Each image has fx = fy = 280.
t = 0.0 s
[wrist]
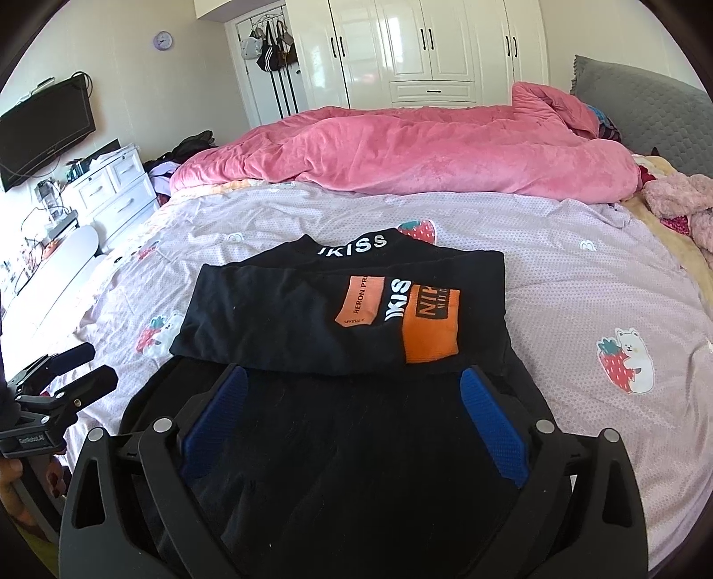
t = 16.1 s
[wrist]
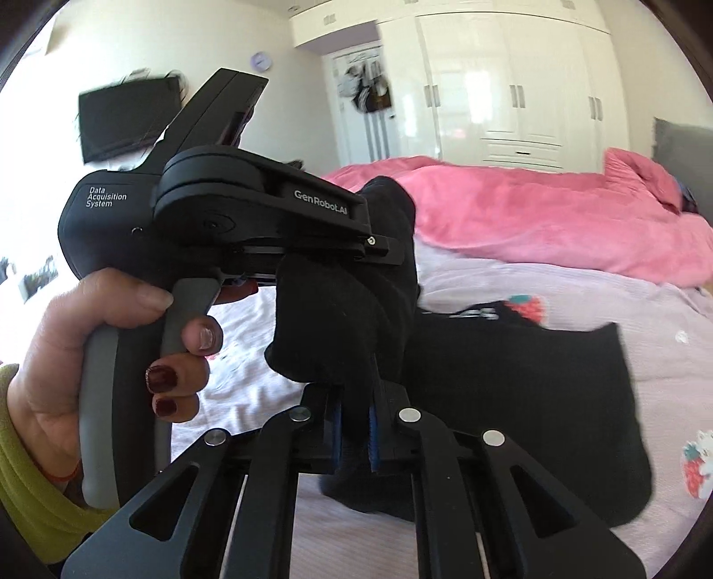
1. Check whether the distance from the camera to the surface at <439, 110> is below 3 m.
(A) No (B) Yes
(B)
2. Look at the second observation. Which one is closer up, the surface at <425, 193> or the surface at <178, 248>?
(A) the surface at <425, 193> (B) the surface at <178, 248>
(B)
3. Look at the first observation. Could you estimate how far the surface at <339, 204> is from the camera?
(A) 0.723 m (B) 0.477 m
(B)
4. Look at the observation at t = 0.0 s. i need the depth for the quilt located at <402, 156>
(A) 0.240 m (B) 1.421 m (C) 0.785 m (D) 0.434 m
(D)
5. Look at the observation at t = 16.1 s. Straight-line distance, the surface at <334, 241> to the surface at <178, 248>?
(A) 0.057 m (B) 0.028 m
(A)
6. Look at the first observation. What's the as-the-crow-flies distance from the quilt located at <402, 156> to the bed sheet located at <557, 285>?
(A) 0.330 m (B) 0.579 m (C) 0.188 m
(A)
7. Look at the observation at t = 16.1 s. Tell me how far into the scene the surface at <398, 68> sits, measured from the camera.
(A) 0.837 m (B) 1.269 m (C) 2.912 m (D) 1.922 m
(D)
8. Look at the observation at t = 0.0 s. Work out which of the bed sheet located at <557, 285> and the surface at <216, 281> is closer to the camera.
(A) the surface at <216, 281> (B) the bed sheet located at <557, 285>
(B)
